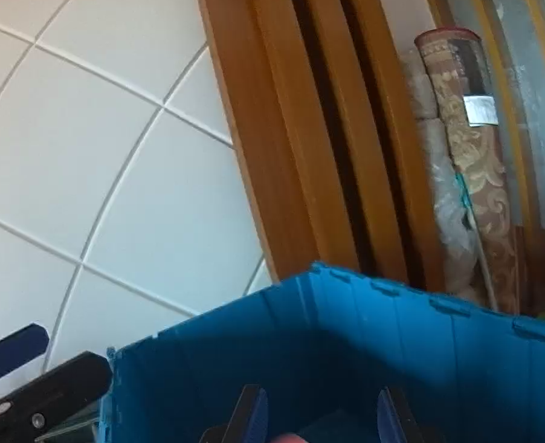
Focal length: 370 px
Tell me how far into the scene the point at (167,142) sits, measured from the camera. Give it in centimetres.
88.3 centimetres

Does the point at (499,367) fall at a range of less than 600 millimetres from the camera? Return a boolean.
True

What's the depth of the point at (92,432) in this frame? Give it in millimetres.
582 millimetres

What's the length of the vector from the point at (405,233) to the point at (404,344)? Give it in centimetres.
60.4 centimetres

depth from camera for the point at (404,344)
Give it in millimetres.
446 millimetres

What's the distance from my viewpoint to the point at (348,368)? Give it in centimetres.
60.4 centimetres

